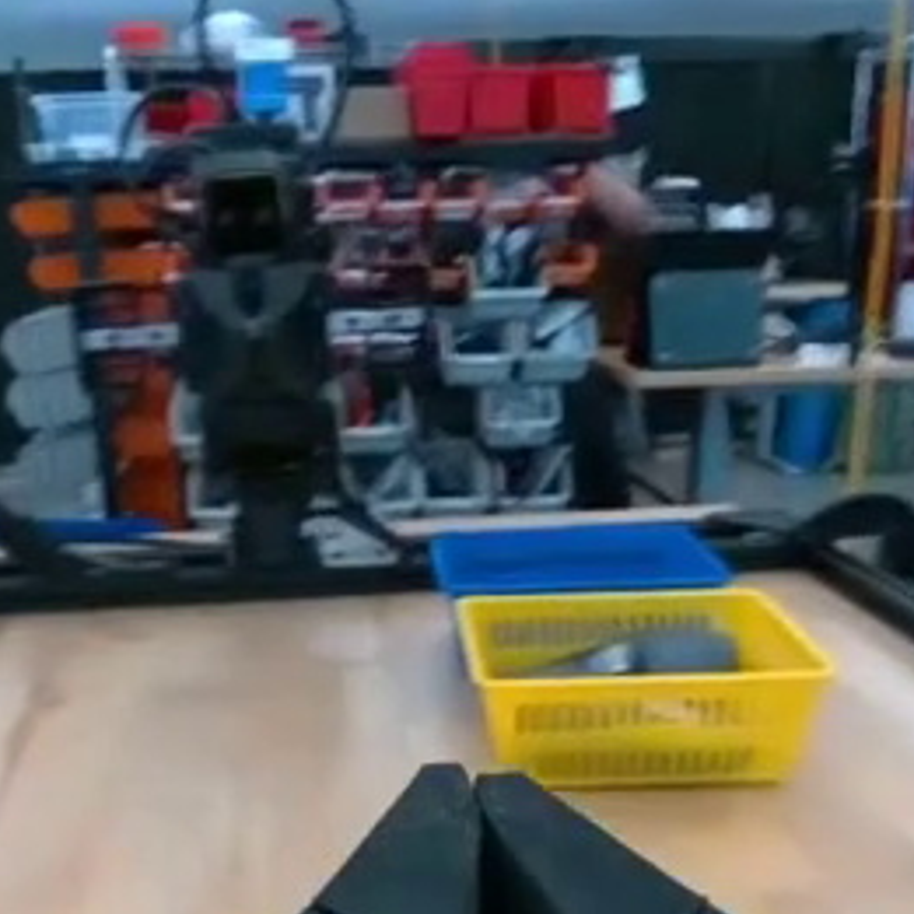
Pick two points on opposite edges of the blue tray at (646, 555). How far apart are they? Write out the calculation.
Real span ~ 14.8 cm
Endpoints: (436, 564), (716, 553)
Span in pixels = sqrt((716 - 436)**2 + (564 - 553)**2) = 280 px
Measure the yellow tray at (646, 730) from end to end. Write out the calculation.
Real span ~ 13.6 cm
Endpoints: (479, 692), (822, 684)
Span in pixels = sqrt((822 - 479)**2 + (692 - 684)**2) = 343 px
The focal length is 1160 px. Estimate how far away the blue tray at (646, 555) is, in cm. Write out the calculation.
Distance from the camera = focal length * real span / span in pixels = 1160 * 14.8 / 280 = 61.3 cm
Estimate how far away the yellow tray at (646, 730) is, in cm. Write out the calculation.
Distance from the camera = focal length * real span / span in pixels = 1160 * 13.6 / 343 = 46.0 cm
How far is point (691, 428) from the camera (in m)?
2.159
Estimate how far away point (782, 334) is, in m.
2.021
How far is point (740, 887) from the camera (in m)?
0.409
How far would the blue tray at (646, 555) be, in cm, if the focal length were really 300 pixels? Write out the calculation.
Distance from the camera = focal length * real span / span in pixels = 300 * 14.8 / 280 = 15.9 cm
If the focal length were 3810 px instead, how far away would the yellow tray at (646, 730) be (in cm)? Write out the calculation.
Distance from the camera = focal length * real span / span in pixels = 3810 * 13.6 / 343 = 151.1 cm
